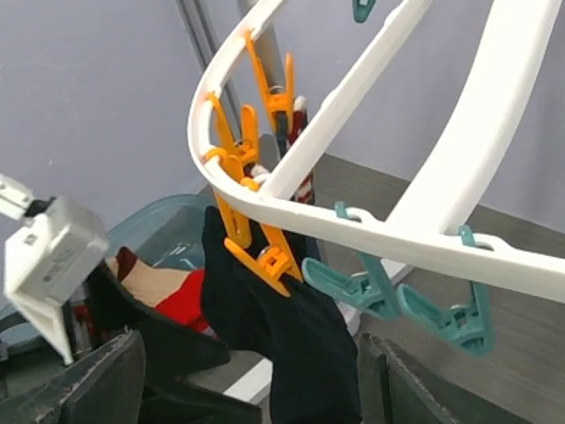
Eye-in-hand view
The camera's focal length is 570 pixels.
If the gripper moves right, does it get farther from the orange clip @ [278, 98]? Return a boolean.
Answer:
false
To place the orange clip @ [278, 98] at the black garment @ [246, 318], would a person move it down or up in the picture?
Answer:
down
